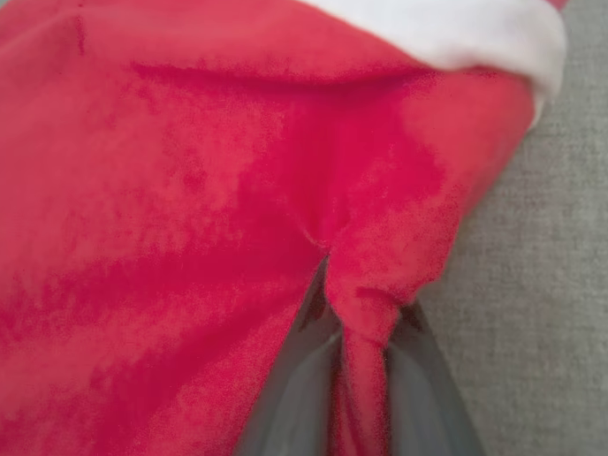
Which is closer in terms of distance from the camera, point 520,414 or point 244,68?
point 520,414

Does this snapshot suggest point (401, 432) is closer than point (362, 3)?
Yes

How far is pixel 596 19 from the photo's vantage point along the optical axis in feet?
0.345

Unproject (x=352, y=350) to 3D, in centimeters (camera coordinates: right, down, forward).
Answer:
(0.9, 2.2, 7.5)

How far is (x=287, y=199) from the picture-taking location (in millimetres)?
98

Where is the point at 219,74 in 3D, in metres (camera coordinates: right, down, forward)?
(-0.018, -0.034, 0.101)

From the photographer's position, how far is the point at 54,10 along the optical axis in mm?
123

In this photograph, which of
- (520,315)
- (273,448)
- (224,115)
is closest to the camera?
(273,448)

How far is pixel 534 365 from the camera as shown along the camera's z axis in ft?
0.256

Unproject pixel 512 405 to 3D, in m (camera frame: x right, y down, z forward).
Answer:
(0.040, 0.035, 0.077)

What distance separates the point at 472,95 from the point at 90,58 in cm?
9.2

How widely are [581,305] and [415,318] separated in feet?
0.115

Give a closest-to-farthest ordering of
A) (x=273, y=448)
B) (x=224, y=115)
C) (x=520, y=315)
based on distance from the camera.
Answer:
1. (x=273, y=448)
2. (x=520, y=315)
3. (x=224, y=115)

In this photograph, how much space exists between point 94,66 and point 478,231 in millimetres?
103

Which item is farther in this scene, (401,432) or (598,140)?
(598,140)

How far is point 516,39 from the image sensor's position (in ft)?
0.264

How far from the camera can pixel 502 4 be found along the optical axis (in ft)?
0.261

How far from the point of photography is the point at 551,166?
0.304ft

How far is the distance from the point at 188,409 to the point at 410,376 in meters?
0.047

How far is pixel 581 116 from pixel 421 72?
0.145 feet

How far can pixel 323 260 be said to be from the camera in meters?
0.093

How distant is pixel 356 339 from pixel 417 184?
32 mm

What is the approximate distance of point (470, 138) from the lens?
8.2 centimetres
